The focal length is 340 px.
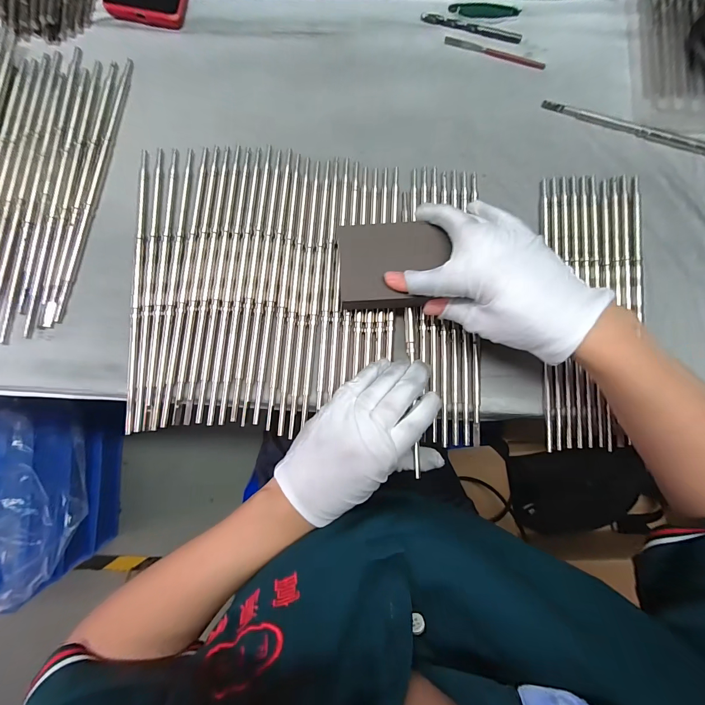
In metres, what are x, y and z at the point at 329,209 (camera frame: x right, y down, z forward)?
(-0.022, -0.138, 0.327)

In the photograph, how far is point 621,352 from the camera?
229 millimetres

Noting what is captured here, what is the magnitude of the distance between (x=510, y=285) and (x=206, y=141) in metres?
0.312

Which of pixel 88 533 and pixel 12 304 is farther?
pixel 88 533

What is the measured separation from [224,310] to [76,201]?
0.170 metres

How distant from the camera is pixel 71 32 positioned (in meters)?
0.331

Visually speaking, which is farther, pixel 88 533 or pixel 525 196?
pixel 88 533

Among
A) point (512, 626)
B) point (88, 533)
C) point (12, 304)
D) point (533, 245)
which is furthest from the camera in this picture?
point (88, 533)

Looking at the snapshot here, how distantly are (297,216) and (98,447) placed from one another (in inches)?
36.02

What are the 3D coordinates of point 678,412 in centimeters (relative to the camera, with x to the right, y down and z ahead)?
(22.0, 4.0, 22.8)

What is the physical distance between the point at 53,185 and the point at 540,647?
0.502 meters

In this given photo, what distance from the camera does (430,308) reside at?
0.288 m

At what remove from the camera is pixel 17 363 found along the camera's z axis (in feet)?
0.980

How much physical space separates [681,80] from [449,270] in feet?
1.158

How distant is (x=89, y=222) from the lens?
12.44 inches

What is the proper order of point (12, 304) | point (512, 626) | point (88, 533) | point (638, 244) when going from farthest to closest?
1. point (88, 533)
2. point (638, 244)
3. point (12, 304)
4. point (512, 626)

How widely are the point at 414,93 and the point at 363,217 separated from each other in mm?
141

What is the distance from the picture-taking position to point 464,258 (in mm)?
255

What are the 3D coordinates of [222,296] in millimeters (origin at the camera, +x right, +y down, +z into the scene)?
(-120, -51, 313)

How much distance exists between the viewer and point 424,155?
0.338 meters

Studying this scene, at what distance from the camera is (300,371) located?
31.2cm

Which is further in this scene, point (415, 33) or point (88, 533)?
point (88, 533)

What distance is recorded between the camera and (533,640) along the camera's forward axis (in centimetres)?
18.0
